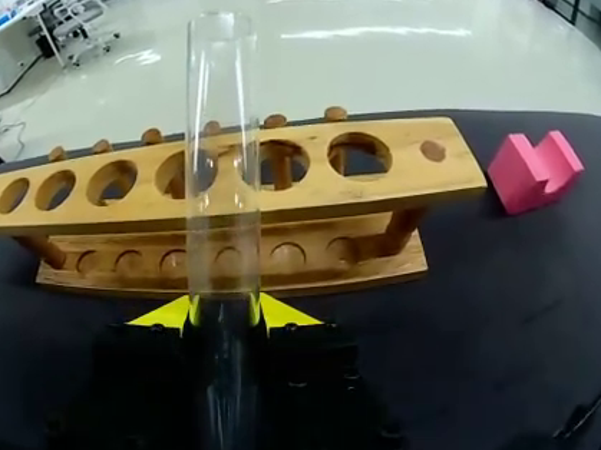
### Which of these two is further from the camera: the surface at (445, 356), the surface at (402, 168)?
surface at (445, 356)

### How far is the test tube at (221, 141) to the wooden rack at (81, 191)? Report lengths in cm. Digits only.
5.9

### Give me the depth of the test tube at (221, 141). Report lengths in cm. Digits only.
9.1

### distance from camera to the surface at (443, 280)? Report lengths in cm. Digits only.
16.1

### Estimate how far from the lens the surface at (474, 141) is. Report lengths in cm. Digits only.
21.8

### distance camera the wooden rack at (81, 191)
Report lengths in cm. Digits only.
9.1

### Distance between the surface at (445, 356) and the surface at (443, 280) please
Report lengths in cm. Digits only.
4.4

### So is the surface at (164, 228) further from the camera than 4.3 centimeters, would you say? (Y/N)
Y

